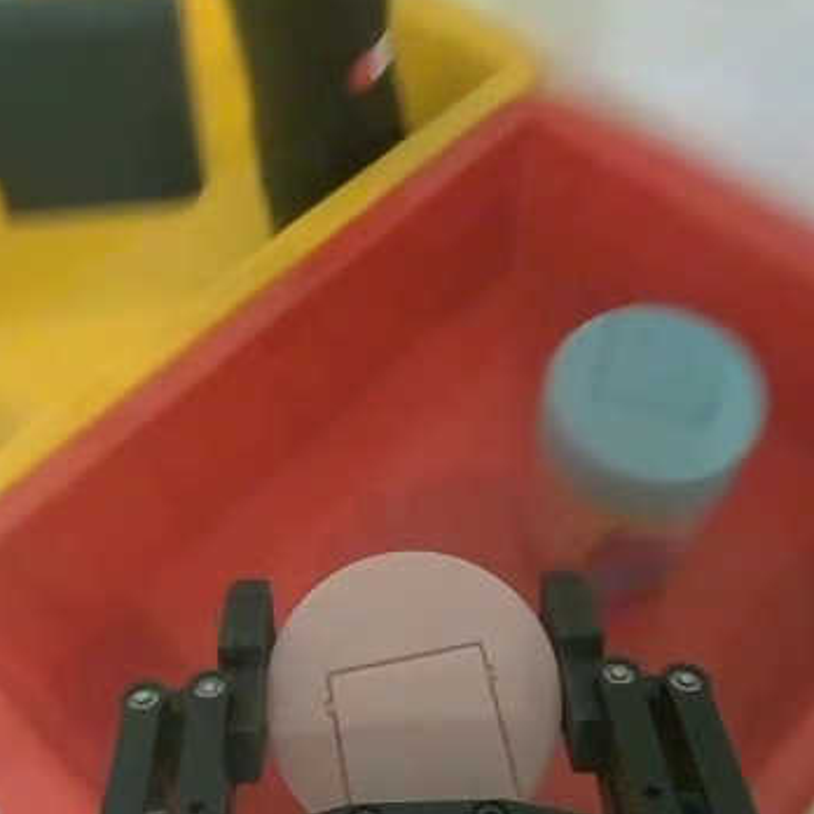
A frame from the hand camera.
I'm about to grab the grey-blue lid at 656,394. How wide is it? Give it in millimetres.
48 millimetres

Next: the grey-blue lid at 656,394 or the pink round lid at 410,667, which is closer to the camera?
the pink round lid

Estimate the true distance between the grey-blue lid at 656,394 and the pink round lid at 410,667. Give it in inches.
4.1 inches

